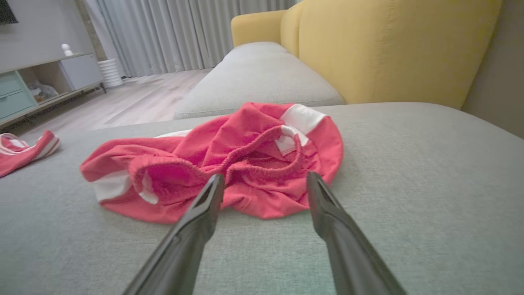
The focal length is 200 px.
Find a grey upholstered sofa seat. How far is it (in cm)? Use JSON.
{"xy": [260, 75], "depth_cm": 77.6}
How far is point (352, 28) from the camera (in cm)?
59.3
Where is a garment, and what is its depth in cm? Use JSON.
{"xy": [270, 142], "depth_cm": 23.8}
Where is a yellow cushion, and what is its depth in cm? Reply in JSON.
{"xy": [295, 11], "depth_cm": 149.0}
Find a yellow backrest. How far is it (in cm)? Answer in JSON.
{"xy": [395, 50], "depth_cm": 48.5}
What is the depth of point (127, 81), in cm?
325.7
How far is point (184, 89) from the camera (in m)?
2.353
